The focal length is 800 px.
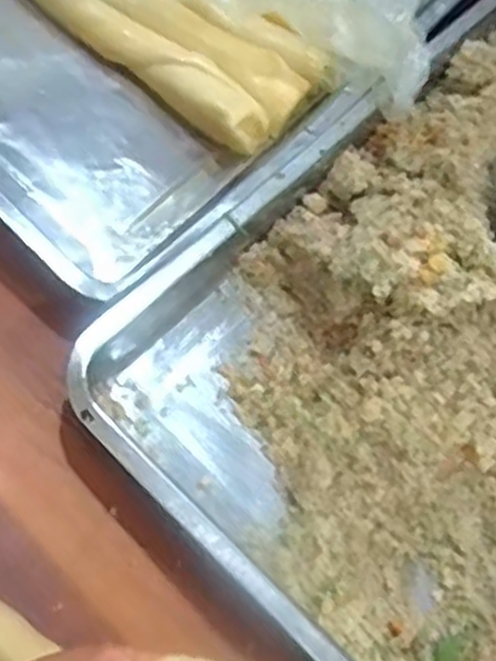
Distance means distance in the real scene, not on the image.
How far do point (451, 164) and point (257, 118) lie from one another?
0.435ft

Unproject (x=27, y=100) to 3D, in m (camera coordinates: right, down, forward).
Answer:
(-0.163, -0.171, 0.568)

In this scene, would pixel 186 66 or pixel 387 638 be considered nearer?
pixel 387 638

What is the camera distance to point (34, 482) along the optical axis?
45.0 centimetres

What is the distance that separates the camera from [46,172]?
52.7 cm

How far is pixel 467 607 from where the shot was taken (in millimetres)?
474

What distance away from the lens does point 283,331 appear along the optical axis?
20.60 inches

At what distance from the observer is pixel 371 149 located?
22.40 inches

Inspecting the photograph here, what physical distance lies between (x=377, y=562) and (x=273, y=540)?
0.059 metres

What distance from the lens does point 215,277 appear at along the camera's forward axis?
0.515m

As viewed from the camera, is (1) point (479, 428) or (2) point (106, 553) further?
(1) point (479, 428)

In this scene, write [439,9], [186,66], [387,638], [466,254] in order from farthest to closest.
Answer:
[439,9] > [186,66] > [466,254] > [387,638]

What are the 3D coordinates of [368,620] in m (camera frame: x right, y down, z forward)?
(0.060, 0.149, 0.441)

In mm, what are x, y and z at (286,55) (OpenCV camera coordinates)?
(28, -202, 584)

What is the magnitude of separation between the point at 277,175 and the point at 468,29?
0.706 feet

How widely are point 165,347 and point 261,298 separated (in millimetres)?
73

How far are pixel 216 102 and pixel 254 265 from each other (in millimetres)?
118

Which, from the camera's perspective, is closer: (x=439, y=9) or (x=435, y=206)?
(x=435, y=206)

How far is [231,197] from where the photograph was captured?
51.1 cm

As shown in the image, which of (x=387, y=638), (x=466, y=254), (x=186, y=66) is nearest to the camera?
(x=387, y=638)

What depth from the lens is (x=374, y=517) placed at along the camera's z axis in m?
0.477

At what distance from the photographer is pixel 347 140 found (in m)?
0.547

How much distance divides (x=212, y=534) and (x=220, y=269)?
0.554 ft
